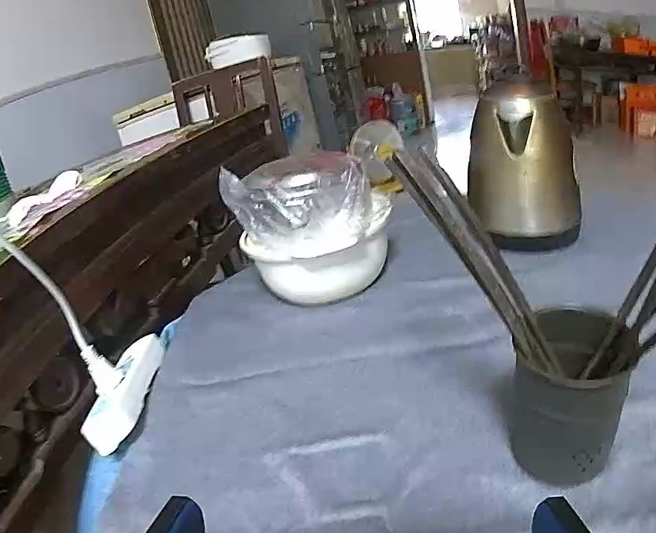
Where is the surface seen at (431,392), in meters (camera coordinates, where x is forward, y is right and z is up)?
(0.387, 0.089, -0.106)

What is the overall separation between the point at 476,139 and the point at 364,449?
418 mm

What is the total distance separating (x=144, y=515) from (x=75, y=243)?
30.5 centimetres

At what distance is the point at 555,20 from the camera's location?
3.760m

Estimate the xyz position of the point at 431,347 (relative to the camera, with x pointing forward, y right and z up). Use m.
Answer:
(0.445, 0.100, -0.077)

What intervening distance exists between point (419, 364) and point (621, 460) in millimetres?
203

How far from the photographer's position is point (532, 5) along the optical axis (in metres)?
3.827

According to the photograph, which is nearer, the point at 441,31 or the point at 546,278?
the point at 546,278

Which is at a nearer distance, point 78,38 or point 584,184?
point 78,38

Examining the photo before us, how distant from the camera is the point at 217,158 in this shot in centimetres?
79.0

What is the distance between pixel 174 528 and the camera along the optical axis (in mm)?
90

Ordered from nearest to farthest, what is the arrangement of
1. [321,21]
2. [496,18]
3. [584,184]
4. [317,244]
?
[317,244] < [584,184] < [321,21] < [496,18]

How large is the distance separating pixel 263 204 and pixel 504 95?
31.5 cm

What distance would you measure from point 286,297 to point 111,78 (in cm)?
203.4

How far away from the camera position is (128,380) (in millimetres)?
438

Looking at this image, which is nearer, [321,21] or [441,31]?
[321,21]

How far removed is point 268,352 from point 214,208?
37.1 cm

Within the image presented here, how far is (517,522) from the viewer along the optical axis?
25.6cm

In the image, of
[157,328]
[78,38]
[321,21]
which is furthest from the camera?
[321,21]

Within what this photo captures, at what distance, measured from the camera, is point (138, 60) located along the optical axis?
222.0cm

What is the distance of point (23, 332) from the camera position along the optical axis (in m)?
0.388

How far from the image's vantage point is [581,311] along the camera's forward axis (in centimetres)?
28.3

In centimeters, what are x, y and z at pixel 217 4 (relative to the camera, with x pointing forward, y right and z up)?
(278.6, -74.9, 180.5)
